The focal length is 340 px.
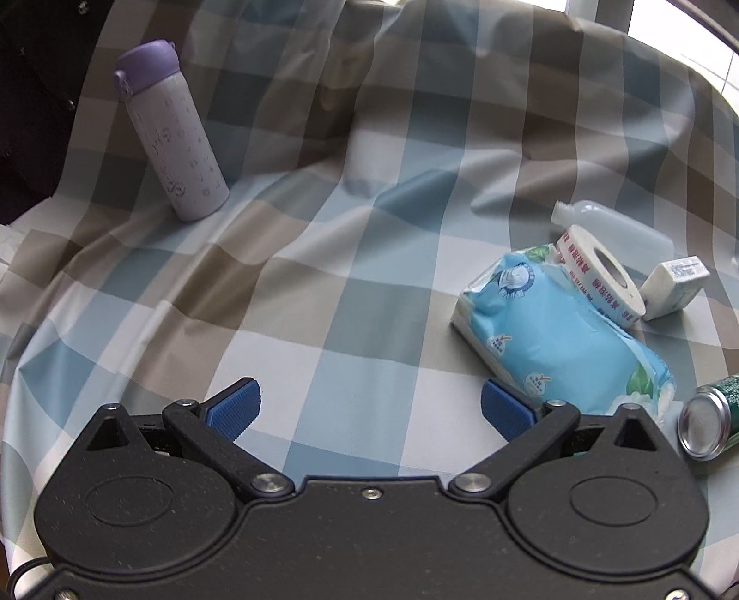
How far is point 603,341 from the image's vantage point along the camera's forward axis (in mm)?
151

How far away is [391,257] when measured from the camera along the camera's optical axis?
26.4cm

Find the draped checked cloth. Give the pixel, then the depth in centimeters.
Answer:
(324, 277), 25.2 centimeters

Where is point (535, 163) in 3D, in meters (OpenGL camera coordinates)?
(0.166, 0.142, -0.308)

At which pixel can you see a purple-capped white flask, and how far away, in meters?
[176, 134], 0.247 meters

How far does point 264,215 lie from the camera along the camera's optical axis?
0.288m

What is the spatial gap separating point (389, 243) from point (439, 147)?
139 millimetres

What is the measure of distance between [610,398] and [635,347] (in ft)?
0.102

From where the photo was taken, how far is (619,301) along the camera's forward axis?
0.186 metres

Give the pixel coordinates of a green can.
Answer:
(711, 425)

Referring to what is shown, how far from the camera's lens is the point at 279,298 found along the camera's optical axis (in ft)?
0.784

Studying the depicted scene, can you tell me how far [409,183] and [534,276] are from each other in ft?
0.481

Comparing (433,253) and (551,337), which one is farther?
(433,253)

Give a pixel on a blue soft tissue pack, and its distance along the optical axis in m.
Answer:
(554, 337), 0.166 m

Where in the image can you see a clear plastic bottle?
(610,226)

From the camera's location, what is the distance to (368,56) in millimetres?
299

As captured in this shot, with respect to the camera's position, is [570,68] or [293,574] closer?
[293,574]

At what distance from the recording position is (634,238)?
0.802ft

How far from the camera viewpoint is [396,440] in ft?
0.602

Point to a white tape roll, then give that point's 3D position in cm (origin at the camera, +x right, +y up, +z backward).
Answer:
[596, 277], at (14.6, 1.6, -19.3)

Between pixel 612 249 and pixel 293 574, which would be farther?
pixel 612 249

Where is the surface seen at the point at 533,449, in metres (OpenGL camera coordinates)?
(0.037, -0.035, -0.069)

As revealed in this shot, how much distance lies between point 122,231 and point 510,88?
0.442m
